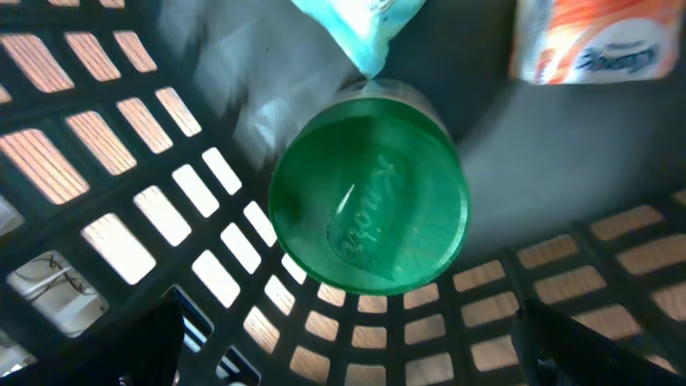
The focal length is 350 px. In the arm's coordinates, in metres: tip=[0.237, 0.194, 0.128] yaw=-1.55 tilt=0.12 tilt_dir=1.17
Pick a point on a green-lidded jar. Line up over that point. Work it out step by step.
Green-lidded jar: at (370, 194)
Where the gripper would land: (351, 260)
Gap right in the image ~ 0.005 m
Gap up in the image ~ 0.024 m
Image right, in the arm's axes = (cos(yaw), sin(yaw)) = (cos(-1.55), sin(-1.55)) = (0.021, -1.000)
Image up, in the arm's axes = (-sin(yaw), cos(yaw)) = (1.000, 0.021)
Move = gap right * image right + gap up * image up = 0.005 * (0.021, -1.000) + 0.024 * (1.000, 0.021) = (0.024, -0.004) m
New position = tip + move = (0.237, 0.194) + (0.024, -0.004) = (0.261, 0.190) m
Distance to move = sqrt(0.024**2 + (-0.004)**2) = 0.024 m
Lined up before the move (within 0.02 m)? 0.024 >= 0.02, so no
